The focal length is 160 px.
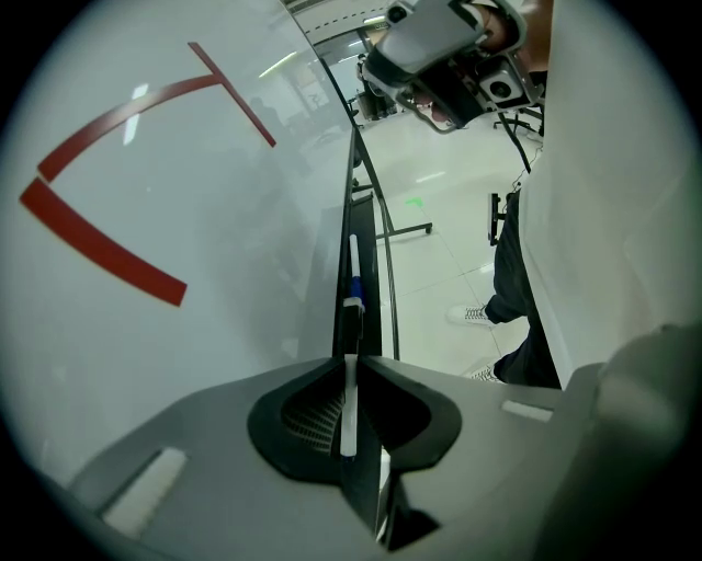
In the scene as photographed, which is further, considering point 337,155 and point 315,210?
point 337,155

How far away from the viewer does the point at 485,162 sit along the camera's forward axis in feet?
4.328

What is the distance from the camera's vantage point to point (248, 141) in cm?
9.0

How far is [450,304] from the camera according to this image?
88.1 cm

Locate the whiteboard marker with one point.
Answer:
(349,412)

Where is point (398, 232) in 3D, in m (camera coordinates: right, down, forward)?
(0.354, -0.341, 1.221)

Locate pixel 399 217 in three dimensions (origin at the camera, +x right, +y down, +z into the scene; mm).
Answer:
(412, -522, 1366)

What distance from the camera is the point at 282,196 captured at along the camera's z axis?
4.89 inches

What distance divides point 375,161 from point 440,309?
6.942 feet

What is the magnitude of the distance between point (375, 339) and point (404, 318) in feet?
2.826

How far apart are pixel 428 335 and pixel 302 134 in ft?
3.214

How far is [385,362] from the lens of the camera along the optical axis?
9.6 centimetres

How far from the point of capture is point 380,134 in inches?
95.64

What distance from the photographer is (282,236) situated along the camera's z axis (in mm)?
119

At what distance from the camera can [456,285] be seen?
916mm

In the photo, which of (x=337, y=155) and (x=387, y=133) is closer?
(x=337, y=155)

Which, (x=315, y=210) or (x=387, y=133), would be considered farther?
(x=387, y=133)

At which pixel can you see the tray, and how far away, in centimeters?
(370, 263), 20.2 centimeters

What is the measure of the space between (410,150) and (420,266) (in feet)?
6.120
